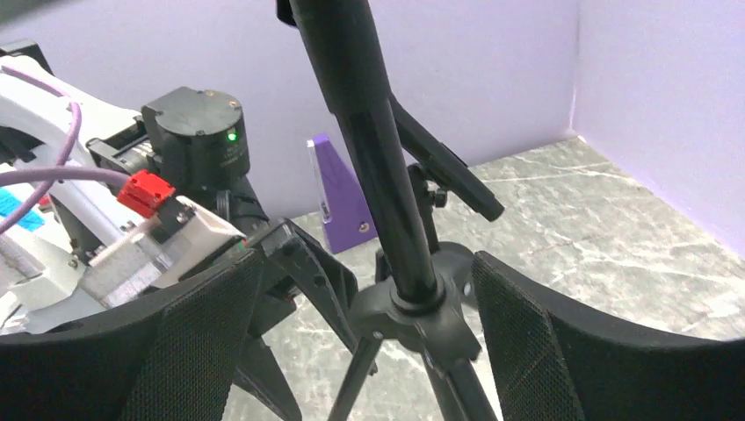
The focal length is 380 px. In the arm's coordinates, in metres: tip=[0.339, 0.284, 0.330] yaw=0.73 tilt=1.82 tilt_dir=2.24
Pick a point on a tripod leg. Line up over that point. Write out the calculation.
Tripod leg: pixel (368, 346)
Going straight down, the gripper lands at: (393, 331)
Error right in the picture ≈ -0.018 m
Error up in the picture ≈ 0.010 m (measured parallel to the ground, though from here the point appears below the landing spot)
Picture right, in the arm's axes = (cos(yaw), sin(yaw)) = (cos(0.73), sin(0.73)) = (0.745, 0.667)
Picture up, in the arm's axes = (-sin(yaw), cos(yaw)) = (-0.667, 0.745)
Move = error right · picture right + error up · picture up = -0.018 · (0.745, 0.667) + 0.010 · (-0.667, 0.745) = (-0.020, -0.005) m
New position = tip + move = (0.339, 0.284) + (-0.020, -0.005) = (0.319, 0.279) m
Length of the move = √((-0.020)² + (-0.005)²) = 0.021 m
Lined up already (within 0.02 m)? 0.021 ≥ 0.02, so no
